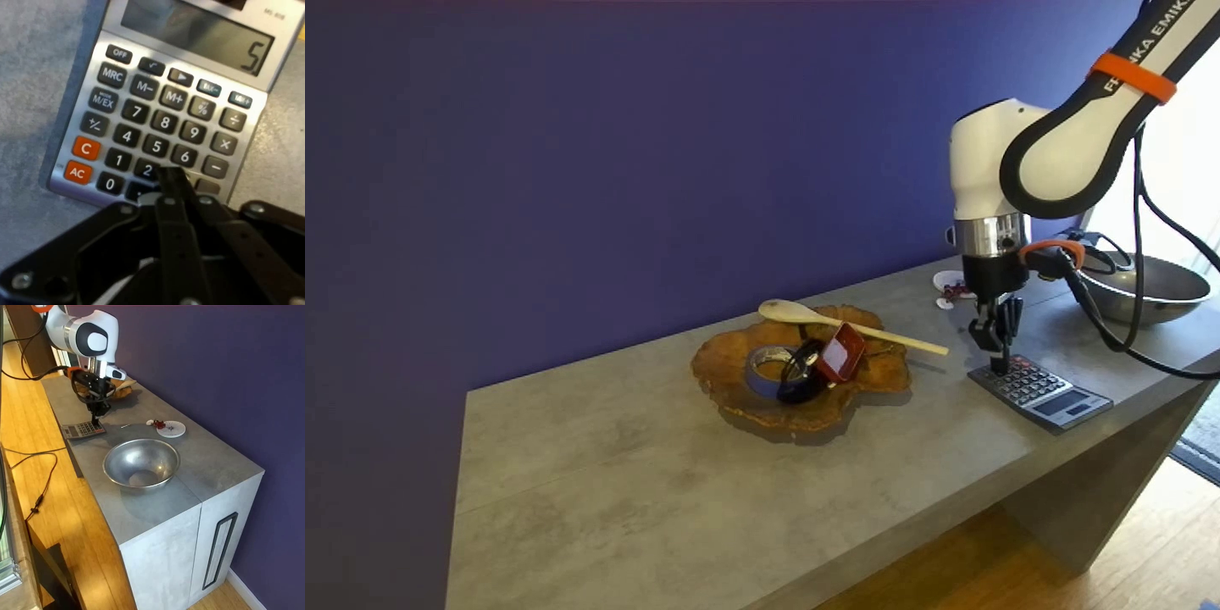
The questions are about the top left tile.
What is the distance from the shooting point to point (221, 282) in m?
0.089

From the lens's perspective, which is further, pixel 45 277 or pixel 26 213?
pixel 26 213

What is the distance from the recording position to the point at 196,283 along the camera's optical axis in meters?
0.076

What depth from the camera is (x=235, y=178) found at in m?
0.187

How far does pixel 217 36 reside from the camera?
0.178m

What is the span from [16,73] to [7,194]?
7.1 cm

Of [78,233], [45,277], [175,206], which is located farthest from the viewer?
[175,206]

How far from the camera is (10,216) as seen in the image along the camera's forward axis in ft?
0.572

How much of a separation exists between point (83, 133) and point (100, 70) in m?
0.035

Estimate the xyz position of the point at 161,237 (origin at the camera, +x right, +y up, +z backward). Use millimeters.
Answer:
(2, -26, -97)

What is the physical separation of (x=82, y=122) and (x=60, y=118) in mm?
20

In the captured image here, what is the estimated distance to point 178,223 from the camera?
10.6 centimetres

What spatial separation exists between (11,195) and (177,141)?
0.336ft

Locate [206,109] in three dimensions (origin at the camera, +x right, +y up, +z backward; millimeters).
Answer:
(30, 24, -179)

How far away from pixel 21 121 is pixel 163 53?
0.296 ft

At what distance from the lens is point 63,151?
0.549ft

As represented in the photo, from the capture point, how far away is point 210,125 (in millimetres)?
182

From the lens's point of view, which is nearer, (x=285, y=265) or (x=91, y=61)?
(x=285, y=265)

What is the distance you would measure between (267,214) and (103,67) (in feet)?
0.354

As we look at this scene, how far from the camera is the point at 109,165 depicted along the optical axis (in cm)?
17.1

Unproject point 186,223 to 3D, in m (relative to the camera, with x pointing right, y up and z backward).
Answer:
(0.011, -0.024, -0.106)

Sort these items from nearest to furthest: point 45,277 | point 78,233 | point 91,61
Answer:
point 45,277 → point 78,233 → point 91,61

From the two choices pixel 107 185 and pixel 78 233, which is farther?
pixel 107 185
